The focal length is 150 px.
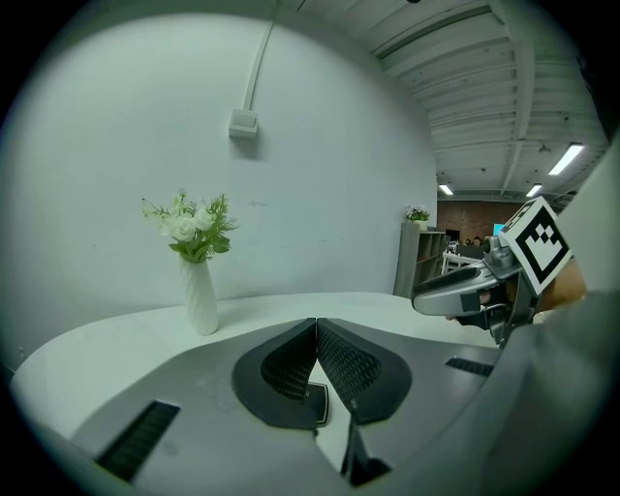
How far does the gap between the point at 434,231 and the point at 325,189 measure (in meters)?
1.215

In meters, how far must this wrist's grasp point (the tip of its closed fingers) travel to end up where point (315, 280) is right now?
0.506

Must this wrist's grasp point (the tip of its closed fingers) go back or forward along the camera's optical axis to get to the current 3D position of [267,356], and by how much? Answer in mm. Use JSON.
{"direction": "back", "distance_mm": 44}

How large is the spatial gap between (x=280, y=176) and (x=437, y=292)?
51.5 centimetres

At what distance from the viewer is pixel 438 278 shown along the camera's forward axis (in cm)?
17.7

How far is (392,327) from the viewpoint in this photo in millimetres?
316

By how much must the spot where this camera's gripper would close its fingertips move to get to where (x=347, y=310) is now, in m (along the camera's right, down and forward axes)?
(0.097, 0.138, 0.300)

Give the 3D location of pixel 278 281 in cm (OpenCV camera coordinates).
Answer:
(-12.3, 13.0, 52.4)

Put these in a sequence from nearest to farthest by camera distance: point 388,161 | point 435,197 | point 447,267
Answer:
point 388,161 → point 435,197 → point 447,267

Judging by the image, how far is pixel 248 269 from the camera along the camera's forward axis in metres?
0.464

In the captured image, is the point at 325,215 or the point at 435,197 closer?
the point at 325,215

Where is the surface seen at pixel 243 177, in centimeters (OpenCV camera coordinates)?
(-21.5, -21.7, 41.4)

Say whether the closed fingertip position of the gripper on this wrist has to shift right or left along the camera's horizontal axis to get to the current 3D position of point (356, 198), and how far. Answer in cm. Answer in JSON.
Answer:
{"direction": "right", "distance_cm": 20.7}

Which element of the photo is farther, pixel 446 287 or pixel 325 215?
pixel 325 215

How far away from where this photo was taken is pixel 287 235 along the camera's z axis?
1.707 ft

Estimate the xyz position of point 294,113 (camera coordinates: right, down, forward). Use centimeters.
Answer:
(-6.6, -51.2, 45.0)

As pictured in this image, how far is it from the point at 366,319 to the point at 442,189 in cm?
506.4

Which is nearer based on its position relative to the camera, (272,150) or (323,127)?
(272,150)

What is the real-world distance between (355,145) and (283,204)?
0.479 m

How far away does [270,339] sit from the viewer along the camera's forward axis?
82 millimetres

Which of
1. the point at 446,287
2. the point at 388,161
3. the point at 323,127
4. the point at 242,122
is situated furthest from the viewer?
the point at 388,161

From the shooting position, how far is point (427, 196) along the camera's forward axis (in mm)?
1163

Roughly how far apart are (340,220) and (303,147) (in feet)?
1.100

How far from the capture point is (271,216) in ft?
1.580

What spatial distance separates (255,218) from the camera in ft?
1.490

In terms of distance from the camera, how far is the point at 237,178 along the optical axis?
406 mm

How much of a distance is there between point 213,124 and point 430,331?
2.794ft
